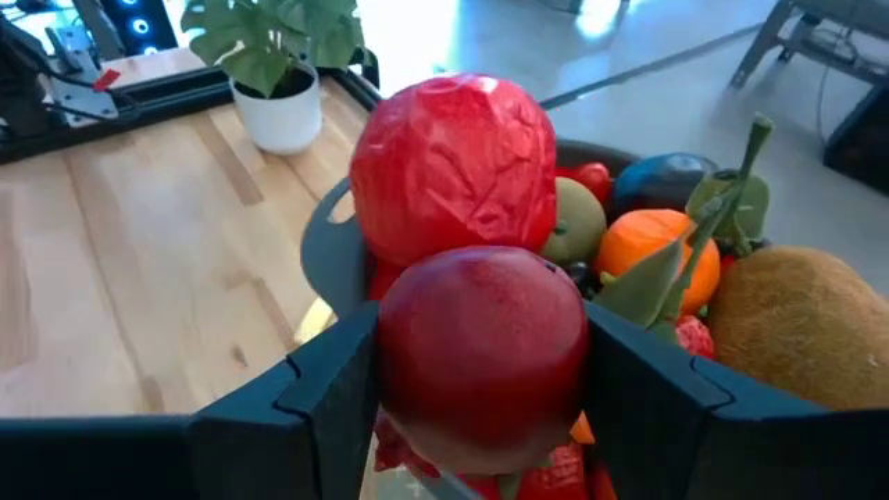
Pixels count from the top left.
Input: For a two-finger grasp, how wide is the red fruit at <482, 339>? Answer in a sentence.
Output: My estimate is 0.039m.
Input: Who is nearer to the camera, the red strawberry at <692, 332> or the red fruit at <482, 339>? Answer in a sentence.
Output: That's the red fruit.
